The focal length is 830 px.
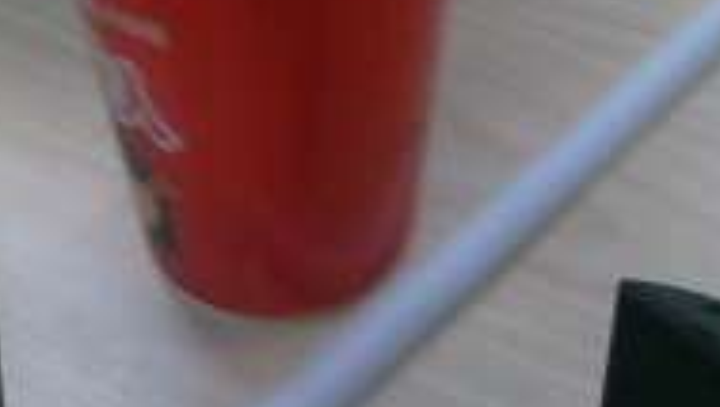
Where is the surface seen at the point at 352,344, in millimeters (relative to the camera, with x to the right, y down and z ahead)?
(-2, 27, 161)

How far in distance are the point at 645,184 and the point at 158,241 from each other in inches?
4.11

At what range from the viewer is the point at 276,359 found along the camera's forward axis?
158mm

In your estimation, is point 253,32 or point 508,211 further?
point 508,211

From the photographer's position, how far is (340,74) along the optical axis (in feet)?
0.407

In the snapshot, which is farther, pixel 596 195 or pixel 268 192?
pixel 596 195

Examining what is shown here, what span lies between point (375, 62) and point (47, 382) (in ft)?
0.286

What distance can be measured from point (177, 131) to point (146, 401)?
0.180ft

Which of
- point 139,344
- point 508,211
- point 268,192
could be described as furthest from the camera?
point 508,211

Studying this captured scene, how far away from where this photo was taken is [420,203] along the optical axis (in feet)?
0.601

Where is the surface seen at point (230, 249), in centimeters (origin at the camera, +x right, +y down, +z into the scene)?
(-2.4, 0.8, 14.8)

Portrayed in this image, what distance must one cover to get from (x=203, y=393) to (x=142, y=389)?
1.2cm

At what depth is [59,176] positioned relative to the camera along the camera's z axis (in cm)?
18.5

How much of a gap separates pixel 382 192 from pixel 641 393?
0.066 meters

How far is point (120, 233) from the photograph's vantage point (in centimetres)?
17.5

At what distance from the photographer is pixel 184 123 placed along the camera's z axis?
12.7 centimetres

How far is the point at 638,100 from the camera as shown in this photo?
0.668 ft

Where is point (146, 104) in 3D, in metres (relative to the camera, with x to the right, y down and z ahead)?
(-0.033, -0.015, 0.126)

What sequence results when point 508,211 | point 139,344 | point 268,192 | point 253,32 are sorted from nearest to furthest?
1. point 253,32
2. point 268,192
3. point 139,344
4. point 508,211

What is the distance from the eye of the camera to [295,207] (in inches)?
5.59

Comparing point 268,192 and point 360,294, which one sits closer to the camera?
point 268,192

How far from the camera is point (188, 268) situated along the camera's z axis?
0.157 metres

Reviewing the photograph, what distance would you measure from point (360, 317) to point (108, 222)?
5.9cm
